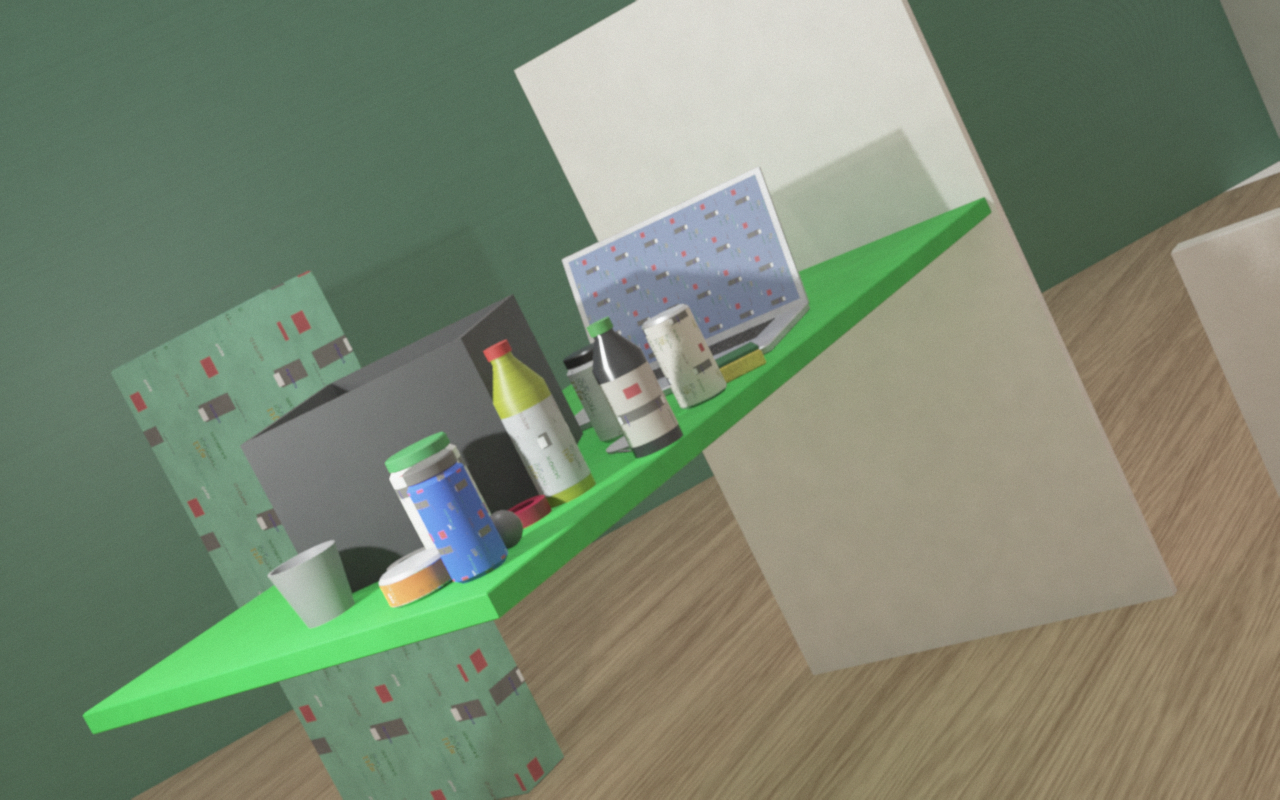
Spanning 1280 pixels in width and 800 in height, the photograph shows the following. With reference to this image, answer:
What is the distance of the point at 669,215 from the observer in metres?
2.622

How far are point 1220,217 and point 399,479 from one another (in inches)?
175.66

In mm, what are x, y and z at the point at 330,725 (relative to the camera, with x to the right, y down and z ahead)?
(-677, 712, 3751)

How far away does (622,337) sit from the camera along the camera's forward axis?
201.0 cm

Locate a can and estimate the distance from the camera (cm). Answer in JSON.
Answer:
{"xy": [684, 357], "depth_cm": 216.1}

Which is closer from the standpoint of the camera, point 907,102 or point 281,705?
point 907,102

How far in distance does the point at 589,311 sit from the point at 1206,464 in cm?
147.4

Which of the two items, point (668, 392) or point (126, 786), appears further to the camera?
point (126, 786)

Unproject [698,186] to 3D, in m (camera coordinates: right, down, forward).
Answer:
(0.105, -0.385, 3.089)

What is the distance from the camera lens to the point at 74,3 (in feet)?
16.687

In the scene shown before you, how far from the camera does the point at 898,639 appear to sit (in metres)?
3.239

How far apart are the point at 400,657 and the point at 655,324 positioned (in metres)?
1.610

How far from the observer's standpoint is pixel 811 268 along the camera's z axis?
299.9 cm

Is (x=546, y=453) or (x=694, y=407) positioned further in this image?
(x=694, y=407)

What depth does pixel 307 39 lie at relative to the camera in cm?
526.5

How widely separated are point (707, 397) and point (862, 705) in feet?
3.720

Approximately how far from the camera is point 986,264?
9.376 ft

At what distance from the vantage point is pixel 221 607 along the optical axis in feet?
17.148
